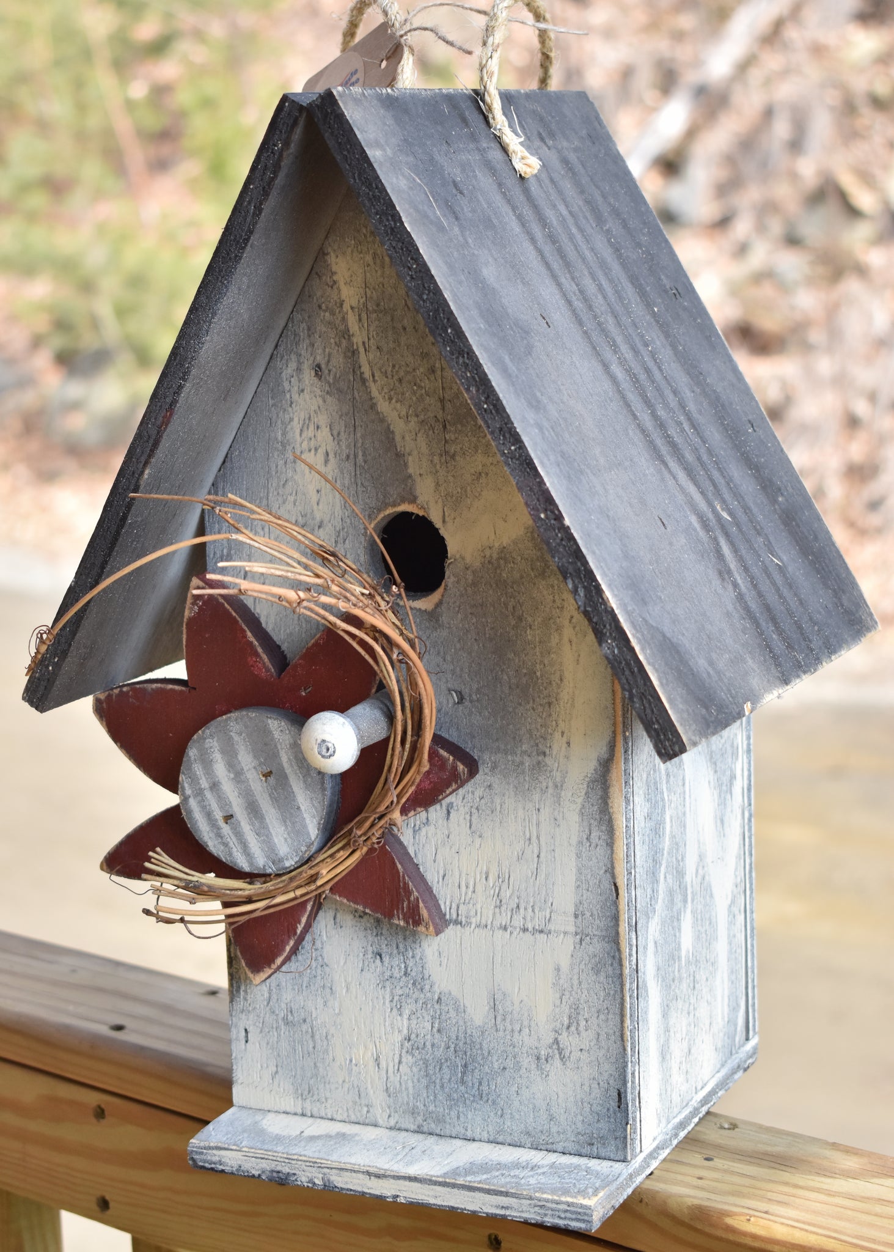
Question: Could you tell me the width of the wooden birdhouse?
Answer: Around 23.7 centimeters

Question: To pick up the birdhouse roof, how wide is it across?
Answer: Around 21.3 centimeters

